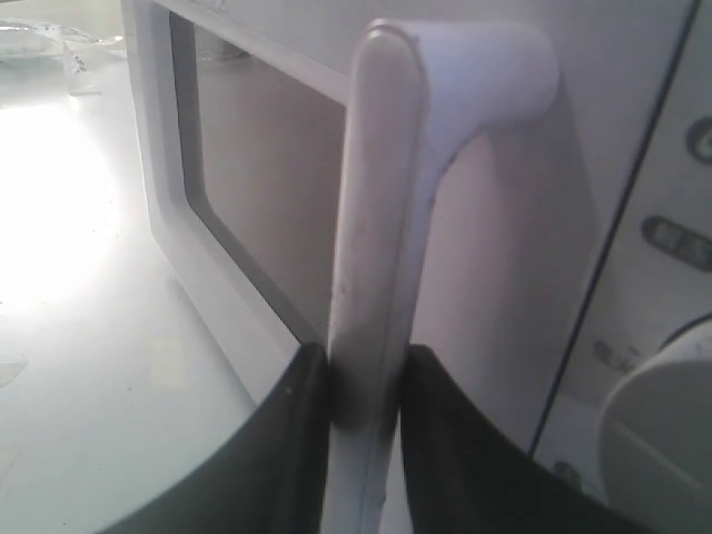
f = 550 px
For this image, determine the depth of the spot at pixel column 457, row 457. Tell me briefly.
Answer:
It's about 0.075 m away.
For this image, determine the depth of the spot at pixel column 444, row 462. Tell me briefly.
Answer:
It's about 0.077 m away.
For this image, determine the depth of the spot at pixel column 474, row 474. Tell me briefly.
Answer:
It's about 0.071 m away.
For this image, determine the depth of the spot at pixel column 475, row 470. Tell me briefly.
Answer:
It's about 0.072 m away.
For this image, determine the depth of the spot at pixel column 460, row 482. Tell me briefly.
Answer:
It's about 0.070 m away.
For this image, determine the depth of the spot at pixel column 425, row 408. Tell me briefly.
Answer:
It's about 0.088 m away.
